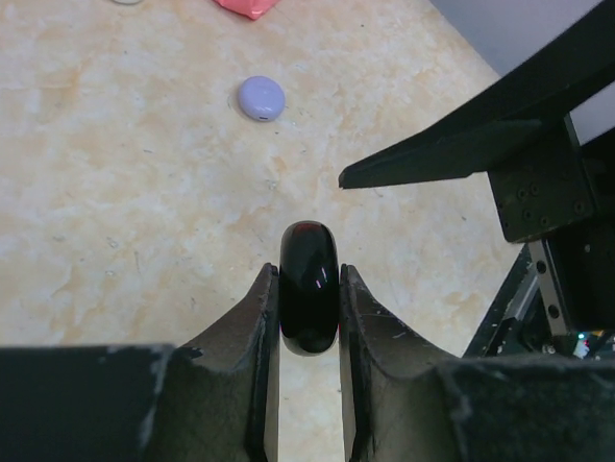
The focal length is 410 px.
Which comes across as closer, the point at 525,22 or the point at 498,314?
the point at 498,314

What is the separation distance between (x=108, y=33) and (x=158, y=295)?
0.26 m

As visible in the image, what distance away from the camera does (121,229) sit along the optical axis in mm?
335

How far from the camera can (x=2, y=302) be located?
0.29 m

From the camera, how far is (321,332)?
0.12 meters

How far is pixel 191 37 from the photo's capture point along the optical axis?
0.43m

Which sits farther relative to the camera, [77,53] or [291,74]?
[291,74]

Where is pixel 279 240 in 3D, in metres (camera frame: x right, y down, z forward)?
(-0.026, 0.009, 0.388)

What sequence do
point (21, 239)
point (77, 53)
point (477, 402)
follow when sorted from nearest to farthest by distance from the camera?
point (477, 402), point (21, 239), point (77, 53)

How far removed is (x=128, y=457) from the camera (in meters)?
0.03

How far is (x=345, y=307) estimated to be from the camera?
109 mm

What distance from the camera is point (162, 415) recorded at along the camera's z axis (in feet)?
0.10

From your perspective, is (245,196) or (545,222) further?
(245,196)

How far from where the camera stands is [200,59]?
1.388 feet

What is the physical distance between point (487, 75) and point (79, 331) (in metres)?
0.64

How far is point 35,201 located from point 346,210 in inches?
10.95

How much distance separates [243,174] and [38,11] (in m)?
0.24

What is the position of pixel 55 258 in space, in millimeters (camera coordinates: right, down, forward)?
(-192, 21, 309)

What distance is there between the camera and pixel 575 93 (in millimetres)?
134

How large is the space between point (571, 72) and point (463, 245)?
370mm

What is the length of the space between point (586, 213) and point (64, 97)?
39.4 cm

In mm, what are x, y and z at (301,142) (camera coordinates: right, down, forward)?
(-6, -95, 438)

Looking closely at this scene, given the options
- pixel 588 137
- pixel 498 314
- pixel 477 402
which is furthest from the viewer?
pixel 588 137
